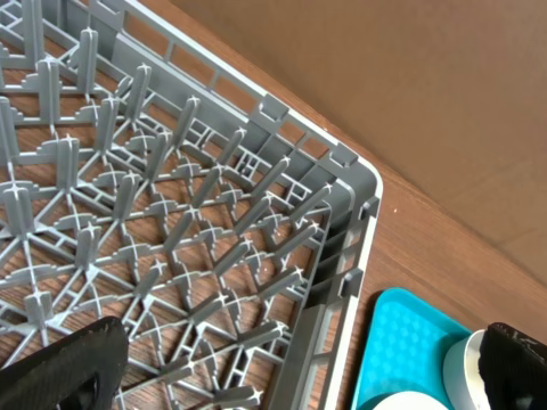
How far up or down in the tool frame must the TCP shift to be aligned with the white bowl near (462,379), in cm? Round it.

31 centimetres down

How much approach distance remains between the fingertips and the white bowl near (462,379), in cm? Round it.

Approximately 23 centimetres

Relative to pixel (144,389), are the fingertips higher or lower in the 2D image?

Higher

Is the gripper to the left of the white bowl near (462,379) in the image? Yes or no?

Yes

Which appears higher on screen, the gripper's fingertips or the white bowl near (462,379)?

The gripper's fingertips

